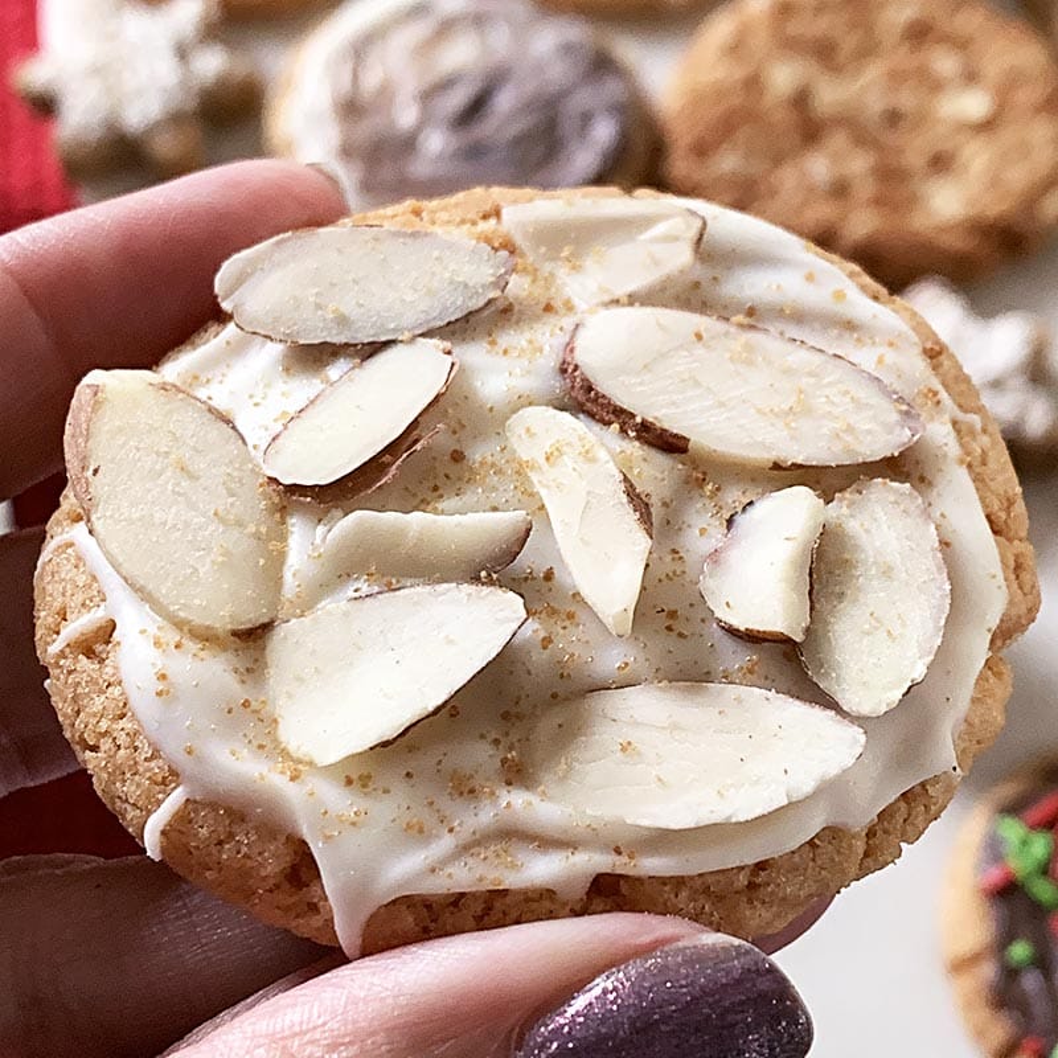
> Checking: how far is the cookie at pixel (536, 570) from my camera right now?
The cookie at pixel (536, 570) sits about 14.2 cm away.
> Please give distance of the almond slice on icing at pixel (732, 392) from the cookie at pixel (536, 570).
I get 1.8 cm.
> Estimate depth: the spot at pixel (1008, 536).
Looks like 15.3 cm.
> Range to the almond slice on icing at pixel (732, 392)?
Maybe 14.6 cm.
